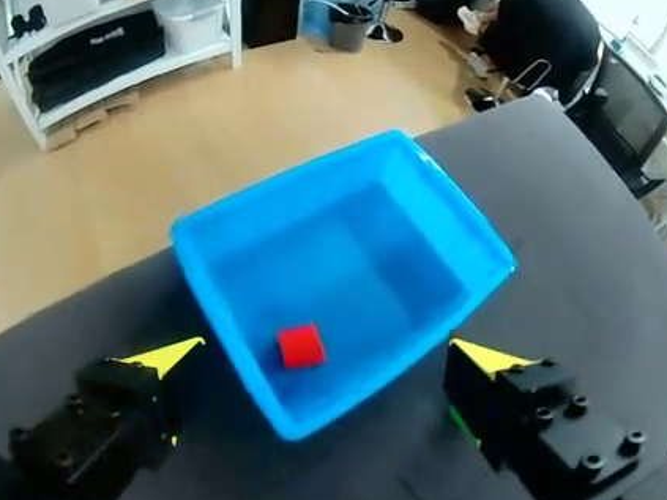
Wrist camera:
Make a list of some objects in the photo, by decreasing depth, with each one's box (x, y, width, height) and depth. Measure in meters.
1. gray trash can: [330, 3, 44, 51]; 1.634 m
2. white metal shelf: [38, 33, 194, 96]; 1.343 m
3. black bag: [28, 11, 138, 101]; 1.105 m
4. blue plastic bin: [170, 131, 344, 309]; 0.315 m
5. red cube: [278, 325, 48, 44]; 0.226 m

